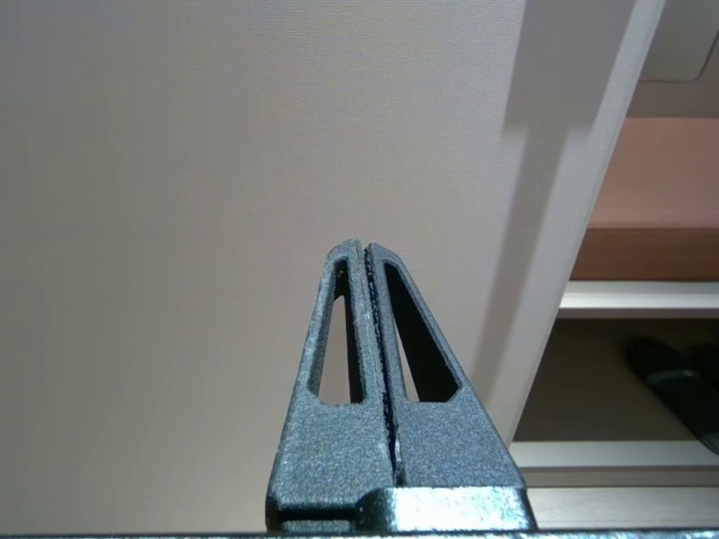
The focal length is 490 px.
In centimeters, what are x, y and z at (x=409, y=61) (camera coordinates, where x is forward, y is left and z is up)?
(37.5, -3.7, 15.7)

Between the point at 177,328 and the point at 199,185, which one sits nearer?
the point at 199,185

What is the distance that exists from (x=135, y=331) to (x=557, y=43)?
1.505ft

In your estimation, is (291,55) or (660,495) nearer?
(291,55)

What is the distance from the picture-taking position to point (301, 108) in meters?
0.386

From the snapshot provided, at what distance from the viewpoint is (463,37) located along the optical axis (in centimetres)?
37.0

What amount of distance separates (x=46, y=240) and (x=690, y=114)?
114.0 centimetres

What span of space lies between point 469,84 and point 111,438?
552 millimetres

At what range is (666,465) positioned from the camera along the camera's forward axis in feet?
2.844

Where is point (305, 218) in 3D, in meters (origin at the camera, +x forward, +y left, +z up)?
(0.439, 0.050, 0.046)

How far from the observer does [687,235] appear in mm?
651

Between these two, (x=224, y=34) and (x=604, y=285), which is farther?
(x=604, y=285)

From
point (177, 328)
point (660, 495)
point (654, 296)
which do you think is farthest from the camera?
point (660, 495)

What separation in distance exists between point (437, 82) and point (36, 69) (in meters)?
0.304

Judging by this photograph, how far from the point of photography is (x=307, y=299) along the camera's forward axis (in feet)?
1.595

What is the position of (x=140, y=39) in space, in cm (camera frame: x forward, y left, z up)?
(34.5, 16.0, 16.8)

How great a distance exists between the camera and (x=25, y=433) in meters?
0.548

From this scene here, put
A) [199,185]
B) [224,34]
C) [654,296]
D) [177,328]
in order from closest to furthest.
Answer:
[224,34] < [199,185] < [177,328] < [654,296]

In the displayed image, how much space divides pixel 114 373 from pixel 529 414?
0.710 meters

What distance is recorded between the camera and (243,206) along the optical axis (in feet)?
1.396

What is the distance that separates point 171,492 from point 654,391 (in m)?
0.890

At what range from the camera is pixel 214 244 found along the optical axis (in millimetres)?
443

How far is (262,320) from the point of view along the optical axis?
49.6cm
